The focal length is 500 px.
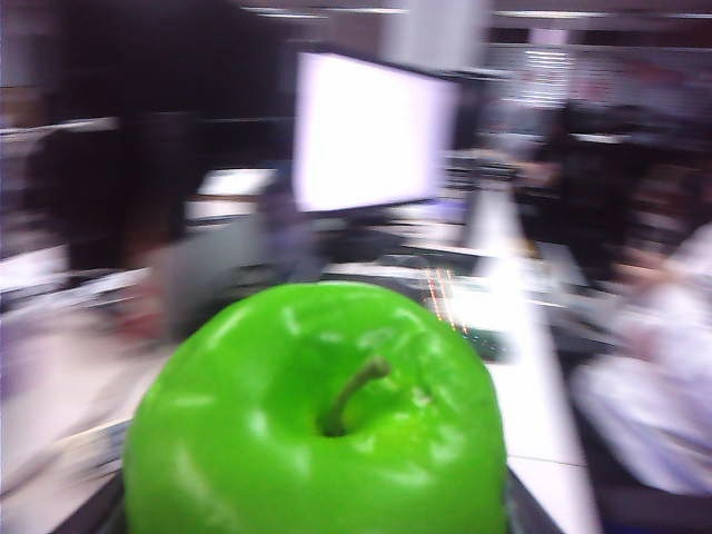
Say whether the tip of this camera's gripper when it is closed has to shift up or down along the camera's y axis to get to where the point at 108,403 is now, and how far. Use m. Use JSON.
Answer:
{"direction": "down", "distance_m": 0.134}

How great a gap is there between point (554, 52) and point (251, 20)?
147.41 inches

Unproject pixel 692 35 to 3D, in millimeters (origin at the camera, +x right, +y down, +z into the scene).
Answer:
(2460, -1758, 3794)

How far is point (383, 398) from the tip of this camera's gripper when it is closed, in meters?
0.02

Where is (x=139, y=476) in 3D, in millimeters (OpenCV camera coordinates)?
(-36, 33, 80)

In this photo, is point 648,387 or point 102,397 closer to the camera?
point 102,397

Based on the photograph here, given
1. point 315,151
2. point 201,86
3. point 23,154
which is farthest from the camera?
point 315,151

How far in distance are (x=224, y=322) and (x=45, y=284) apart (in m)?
0.97

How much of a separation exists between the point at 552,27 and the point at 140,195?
162.96 inches

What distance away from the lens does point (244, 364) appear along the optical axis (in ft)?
0.29

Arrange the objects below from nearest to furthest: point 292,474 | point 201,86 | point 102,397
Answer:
point 292,474
point 102,397
point 201,86

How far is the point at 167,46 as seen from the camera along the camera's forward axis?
0.84 m

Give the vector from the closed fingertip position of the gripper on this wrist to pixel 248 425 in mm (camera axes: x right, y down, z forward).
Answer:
(-9, -13, -14)

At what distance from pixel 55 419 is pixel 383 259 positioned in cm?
76.6

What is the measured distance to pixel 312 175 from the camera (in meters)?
1.09

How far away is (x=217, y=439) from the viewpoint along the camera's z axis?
78 millimetres

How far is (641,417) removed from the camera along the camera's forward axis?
815 millimetres

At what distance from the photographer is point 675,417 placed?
768 millimetres

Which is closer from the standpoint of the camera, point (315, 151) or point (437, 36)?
point (315, 151)

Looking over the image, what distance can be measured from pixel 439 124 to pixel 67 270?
0.96 meters

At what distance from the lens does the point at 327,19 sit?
3.48 metres

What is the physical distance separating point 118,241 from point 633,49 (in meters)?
4.29

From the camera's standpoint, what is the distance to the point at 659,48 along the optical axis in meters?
3.87

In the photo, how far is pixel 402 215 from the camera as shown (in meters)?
1.70

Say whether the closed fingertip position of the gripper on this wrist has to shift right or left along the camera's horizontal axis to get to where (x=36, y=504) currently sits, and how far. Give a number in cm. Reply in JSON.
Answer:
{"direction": "left", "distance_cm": 30.7}

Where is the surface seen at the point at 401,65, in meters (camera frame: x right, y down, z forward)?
(0.085, -0.487, 1.213)

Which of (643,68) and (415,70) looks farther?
(643,68)
